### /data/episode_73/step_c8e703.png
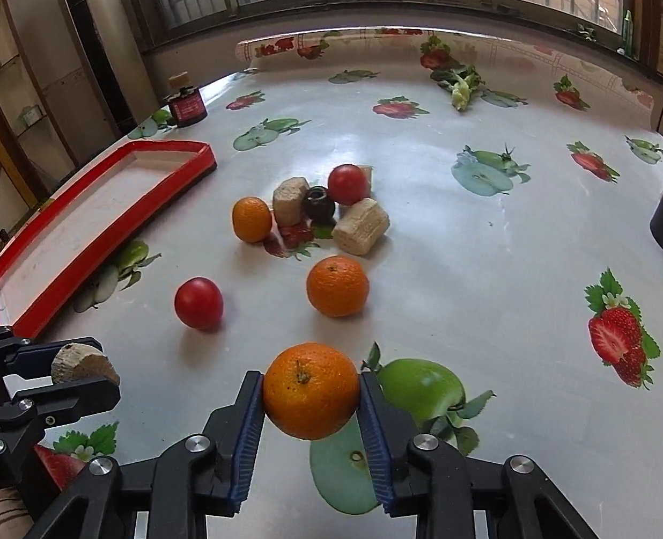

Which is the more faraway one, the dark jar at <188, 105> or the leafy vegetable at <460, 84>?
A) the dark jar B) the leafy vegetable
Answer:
A
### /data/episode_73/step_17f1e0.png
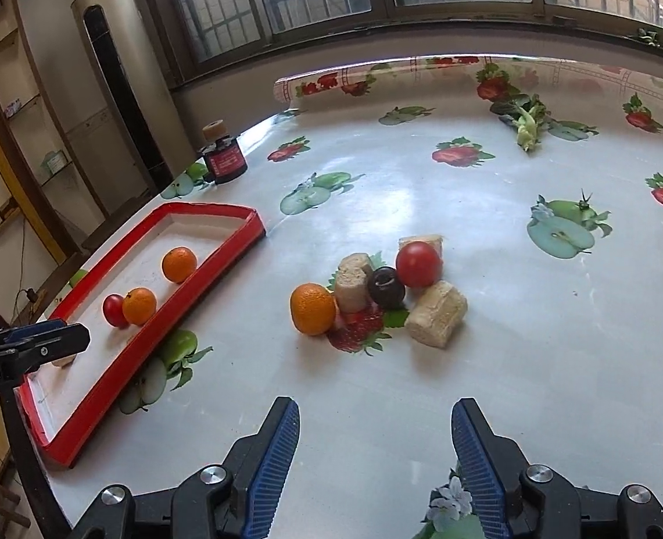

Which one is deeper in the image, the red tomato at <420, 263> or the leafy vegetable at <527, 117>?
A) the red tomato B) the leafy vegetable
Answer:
B
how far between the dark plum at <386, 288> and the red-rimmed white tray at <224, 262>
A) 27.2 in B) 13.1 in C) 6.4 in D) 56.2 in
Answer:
C
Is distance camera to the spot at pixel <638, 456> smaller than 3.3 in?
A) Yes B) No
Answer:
B
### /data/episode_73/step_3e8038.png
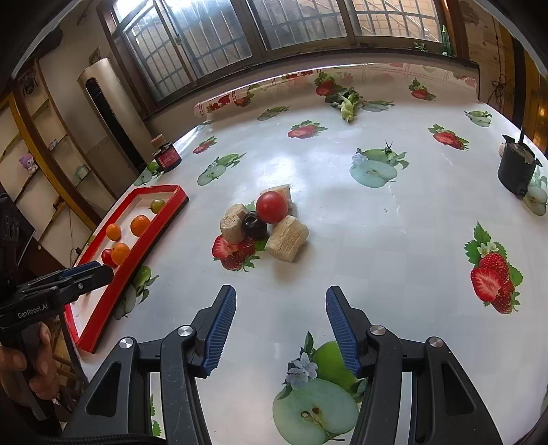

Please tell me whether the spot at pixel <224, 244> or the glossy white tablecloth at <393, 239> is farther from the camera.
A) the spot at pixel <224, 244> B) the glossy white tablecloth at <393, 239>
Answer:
A
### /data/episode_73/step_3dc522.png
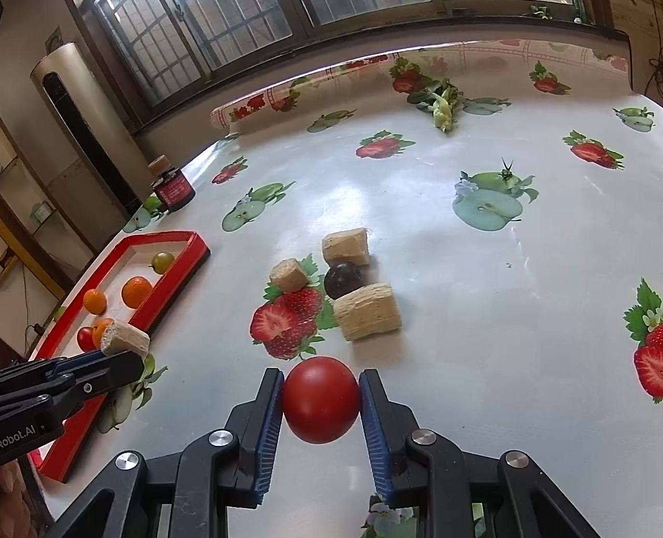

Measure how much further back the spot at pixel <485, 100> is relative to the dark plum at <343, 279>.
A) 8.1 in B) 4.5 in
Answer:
A
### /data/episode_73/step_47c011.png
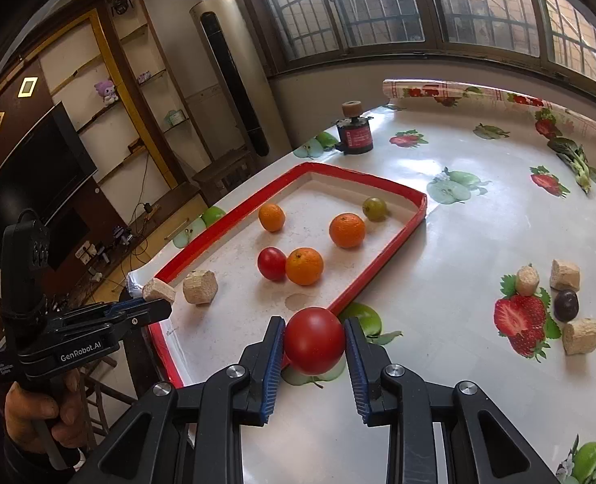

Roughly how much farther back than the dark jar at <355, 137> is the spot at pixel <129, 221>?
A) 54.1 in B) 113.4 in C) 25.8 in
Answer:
A
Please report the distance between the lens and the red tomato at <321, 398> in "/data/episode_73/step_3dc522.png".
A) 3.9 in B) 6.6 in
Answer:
A
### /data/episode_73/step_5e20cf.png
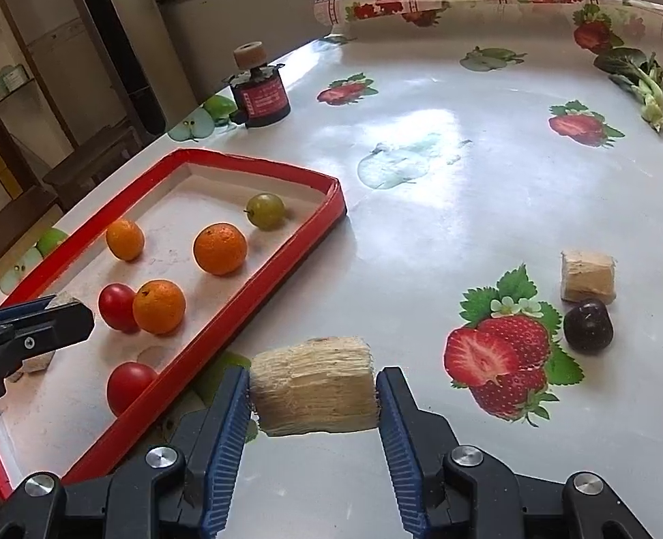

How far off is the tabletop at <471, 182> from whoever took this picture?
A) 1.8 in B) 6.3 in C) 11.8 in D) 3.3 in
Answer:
C
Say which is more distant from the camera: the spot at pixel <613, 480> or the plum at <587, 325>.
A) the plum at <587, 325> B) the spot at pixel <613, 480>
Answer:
A
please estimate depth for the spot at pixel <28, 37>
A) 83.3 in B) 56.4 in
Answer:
B
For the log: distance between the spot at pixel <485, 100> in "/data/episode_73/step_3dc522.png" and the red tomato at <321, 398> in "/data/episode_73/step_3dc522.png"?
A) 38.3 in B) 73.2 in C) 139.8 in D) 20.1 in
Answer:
D
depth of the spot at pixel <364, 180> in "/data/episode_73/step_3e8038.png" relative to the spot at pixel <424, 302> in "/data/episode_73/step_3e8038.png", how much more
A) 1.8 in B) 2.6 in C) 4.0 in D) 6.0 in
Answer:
C
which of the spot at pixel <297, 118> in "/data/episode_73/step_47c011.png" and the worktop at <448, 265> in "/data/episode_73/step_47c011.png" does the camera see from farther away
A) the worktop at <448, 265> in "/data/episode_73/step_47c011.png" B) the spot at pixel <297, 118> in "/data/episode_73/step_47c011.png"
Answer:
B
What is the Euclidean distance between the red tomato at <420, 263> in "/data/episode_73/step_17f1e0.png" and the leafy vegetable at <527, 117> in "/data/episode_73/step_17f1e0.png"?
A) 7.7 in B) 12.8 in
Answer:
B
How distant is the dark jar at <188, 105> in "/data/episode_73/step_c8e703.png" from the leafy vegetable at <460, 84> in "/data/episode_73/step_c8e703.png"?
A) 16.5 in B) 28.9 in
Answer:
A
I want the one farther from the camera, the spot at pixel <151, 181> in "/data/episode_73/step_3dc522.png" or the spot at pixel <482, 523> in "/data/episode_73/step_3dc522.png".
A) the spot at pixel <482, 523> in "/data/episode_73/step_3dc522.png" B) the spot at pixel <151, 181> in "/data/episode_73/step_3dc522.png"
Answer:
B
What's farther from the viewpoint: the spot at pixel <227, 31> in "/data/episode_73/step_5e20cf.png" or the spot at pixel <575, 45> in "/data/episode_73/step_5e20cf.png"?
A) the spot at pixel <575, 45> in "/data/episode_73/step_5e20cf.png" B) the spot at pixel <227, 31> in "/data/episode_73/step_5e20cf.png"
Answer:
B
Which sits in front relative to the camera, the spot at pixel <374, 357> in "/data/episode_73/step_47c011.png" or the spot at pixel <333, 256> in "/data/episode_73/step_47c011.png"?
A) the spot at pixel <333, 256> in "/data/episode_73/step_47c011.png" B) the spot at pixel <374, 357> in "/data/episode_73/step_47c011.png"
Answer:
B
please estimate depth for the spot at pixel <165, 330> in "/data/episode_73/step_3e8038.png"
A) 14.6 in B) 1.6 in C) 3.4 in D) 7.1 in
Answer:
D
